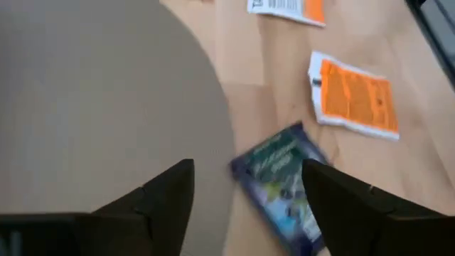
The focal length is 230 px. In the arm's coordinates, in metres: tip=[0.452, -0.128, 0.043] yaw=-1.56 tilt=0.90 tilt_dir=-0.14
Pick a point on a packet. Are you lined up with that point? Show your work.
Packet: pixel (303, 15)
Going straight down, the gripper lands at: (233, 193)
Gap right in the picture ≈ 0.073 m
Gap up in the picture ≈ 0.180 m
Picture right, in the arm's axes = (cos(yaw), sin(yaw)) = (cos(-1.56), sin(-1.56)) = (0.011, -1.000)
Picture up, in the arm's axes = (-sin(yaw), cos(yaw)) = (1.000, 0.011)
Move = gap right × picture right + gap up × picture up = 0.073 × (0.011, -1.000) + 0.180 × (1.000, 0.011) = (0.181, -0.071) m
Target = tip + move = (0.452, -0.128) + (0.181, -0.071) = (0.633, -0.199) m
Length of the move = √(0.181² + (-0.071)²) = 0.194 m
Lined up (within 0.02 m)? 0.194 ≥ 0.02, so no
